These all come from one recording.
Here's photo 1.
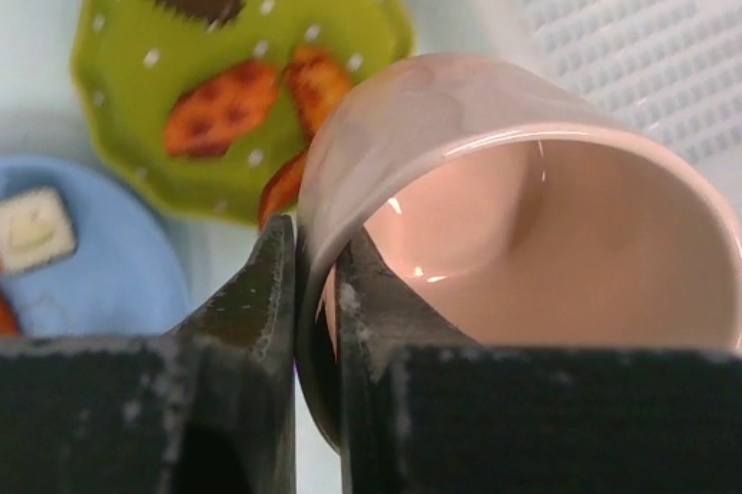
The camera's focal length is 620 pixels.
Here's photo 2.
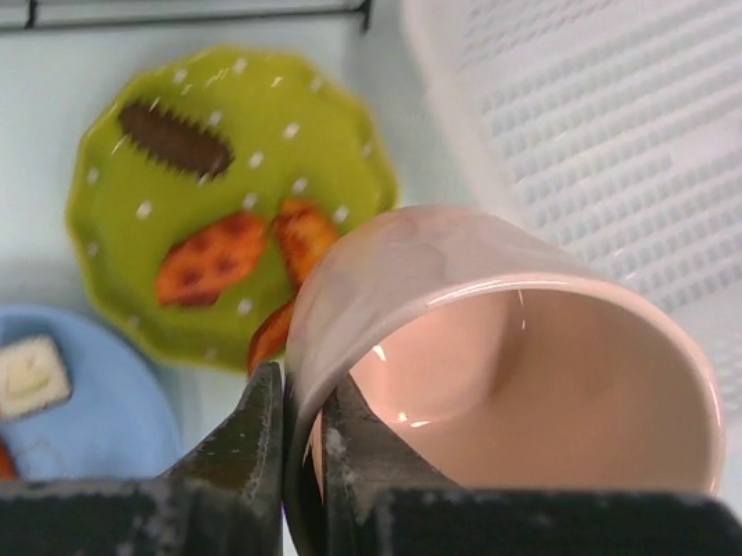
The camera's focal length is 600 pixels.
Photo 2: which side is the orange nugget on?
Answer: Left.
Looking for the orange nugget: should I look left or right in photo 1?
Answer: Left.
